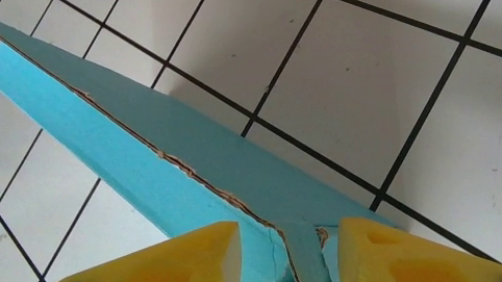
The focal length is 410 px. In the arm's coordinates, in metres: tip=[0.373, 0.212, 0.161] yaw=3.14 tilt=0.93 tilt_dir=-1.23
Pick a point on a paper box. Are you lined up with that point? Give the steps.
Paper box: at (180, 168)
Going straight down, the gripper lands at: (289, 241)
Offset right in the image ≈ -0.030 m
Offset up in the image ≈ 0.019 m
Image right, in the arm's axes = (cos(yaw), sin(yaw)) = (cos(3.14), sin(3.14)) = (-1.000, 0.002)
Image up, in the arm's axes = (-sin(yaw), cos(yaw)) = (-0.002, -1.000)
Move = offset right × image right + offset up × image up = -0.030 × (-1.000, 0.002) + 0.019 × (-0.002, -1.000) = (0.030, -0.019) m
New position = tip + move = (0.373, 0.212) + (0.030, -0.019) = (0.403, 0.193) m
Distance to move = √(0.030² + (-0.019)²) = 0.036 m
Lined up (within 0.02 m)? 0.036 ≥ 0.02, so no
